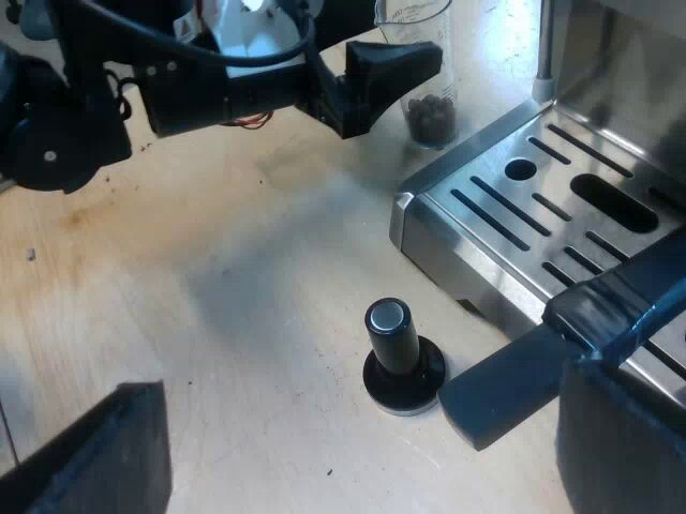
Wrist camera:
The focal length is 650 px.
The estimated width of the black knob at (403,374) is 4.4 cm.
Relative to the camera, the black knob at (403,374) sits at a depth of 37.3 cm.
